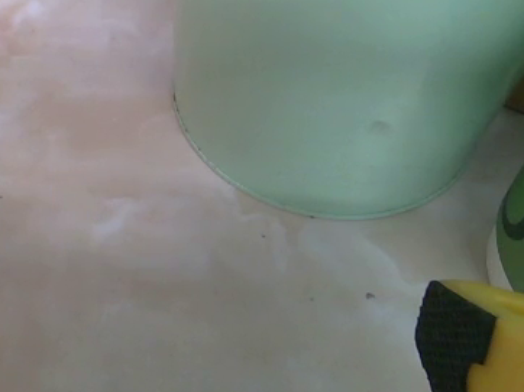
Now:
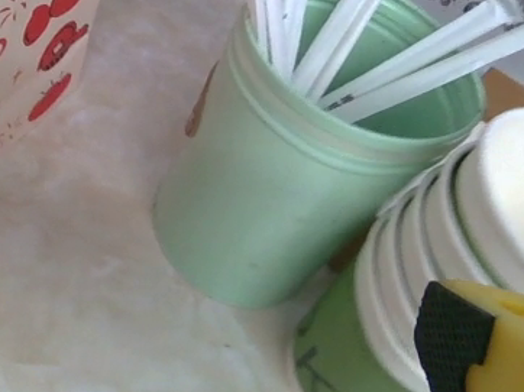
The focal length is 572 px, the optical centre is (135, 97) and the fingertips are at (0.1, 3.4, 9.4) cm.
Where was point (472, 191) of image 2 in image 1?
out of view
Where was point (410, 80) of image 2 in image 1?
out of view
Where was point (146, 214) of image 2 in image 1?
[166, 114]
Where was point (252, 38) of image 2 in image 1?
out of view
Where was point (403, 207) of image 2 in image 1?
out of view
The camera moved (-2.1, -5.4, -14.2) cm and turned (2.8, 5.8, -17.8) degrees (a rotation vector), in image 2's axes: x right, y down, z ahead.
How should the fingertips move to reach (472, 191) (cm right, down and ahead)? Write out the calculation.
In image 1: out of view, so can't triangulate
Depth ≈ 18.1 cm
Right of the camera = (x - centre x) × depth / focal length = (472 - 135) × 18.1 / 572 = 10.7 cm
Down from the camera = (y - centre y) × depth / focal length = (191 - 97) × 18.1 / 572 = 3.0 cm
From the fingertips = (right, down, depth) - fingertips = (10.7, 3.0, 18.1) - (0.1, 3.4, 9.4) = (10.6, -0.4, 8.7) cm
If I closed now, would that point be between the fingertips? no
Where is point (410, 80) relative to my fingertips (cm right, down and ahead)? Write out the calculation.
In image 1: out of view, so can't triangulate
Depth ≈ 25.9 cm
Right of the camera ≈ 12.6 cm
Down from the camera ≈ -0.8 cm
From the fingertips = (right, down, depth) - fingertips = (12.6, -0.8, 25.9) - (0.1, 3.4, 9.4) = (12.5, -4.2, 16.5) cm
If I closed now, would that point be between the fingertips? no
